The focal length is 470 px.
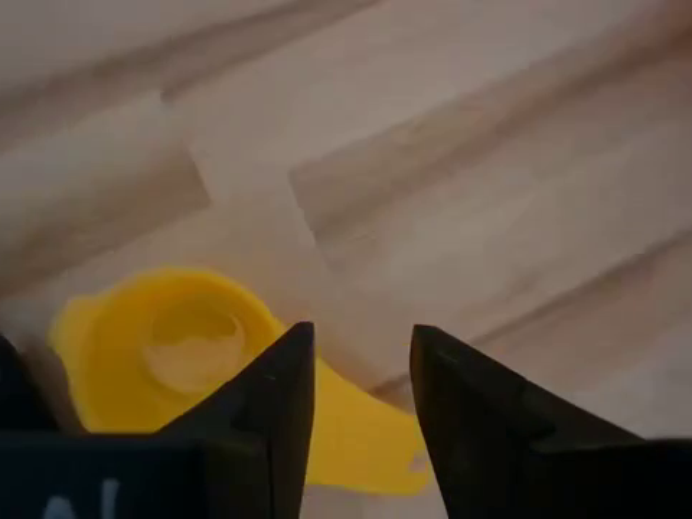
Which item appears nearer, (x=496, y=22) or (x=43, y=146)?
(x=43, y=146)

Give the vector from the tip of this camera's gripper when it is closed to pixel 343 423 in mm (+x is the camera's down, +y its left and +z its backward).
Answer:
(34, 6, -45)

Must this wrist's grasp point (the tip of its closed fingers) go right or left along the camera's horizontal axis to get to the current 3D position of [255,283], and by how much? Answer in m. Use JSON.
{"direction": "left", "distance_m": 0.040}

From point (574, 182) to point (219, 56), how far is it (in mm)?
151

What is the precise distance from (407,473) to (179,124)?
0.498ft

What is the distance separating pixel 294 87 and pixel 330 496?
16.4 centimetres

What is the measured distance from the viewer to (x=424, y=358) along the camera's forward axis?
0.094 meters

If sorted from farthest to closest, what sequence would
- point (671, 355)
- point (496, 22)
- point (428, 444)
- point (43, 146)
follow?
point (671, 355) > point (496, 22) > point (43, 146) > point (428, 444)

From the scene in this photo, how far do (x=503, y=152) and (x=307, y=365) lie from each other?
14.3cm

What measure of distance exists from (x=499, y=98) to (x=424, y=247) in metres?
0.067

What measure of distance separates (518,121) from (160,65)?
0.459ft

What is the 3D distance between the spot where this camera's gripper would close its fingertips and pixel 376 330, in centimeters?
7.9

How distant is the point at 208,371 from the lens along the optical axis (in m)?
0.166

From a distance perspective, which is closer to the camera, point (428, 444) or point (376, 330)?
point (428, 444)

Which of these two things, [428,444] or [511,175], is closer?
[428,444]

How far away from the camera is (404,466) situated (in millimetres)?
168

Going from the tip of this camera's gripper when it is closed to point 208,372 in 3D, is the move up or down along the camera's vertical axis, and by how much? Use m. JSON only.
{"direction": "down", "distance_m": 0.021}

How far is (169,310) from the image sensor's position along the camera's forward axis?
0.155 meters

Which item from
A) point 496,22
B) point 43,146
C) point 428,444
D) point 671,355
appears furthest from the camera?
point 671,355

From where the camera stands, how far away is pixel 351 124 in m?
0.180

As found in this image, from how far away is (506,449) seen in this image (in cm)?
6.4

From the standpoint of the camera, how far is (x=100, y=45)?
0.160 meters

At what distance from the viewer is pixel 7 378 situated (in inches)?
5.72

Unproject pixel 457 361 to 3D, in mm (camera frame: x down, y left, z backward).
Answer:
(18, -20, -84)

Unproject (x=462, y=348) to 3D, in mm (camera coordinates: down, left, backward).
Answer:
(17, -22, -91)

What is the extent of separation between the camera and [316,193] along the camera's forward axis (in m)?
0.179

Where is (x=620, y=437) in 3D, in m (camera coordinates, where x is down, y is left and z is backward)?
(0.022, -0.035, -0.060)
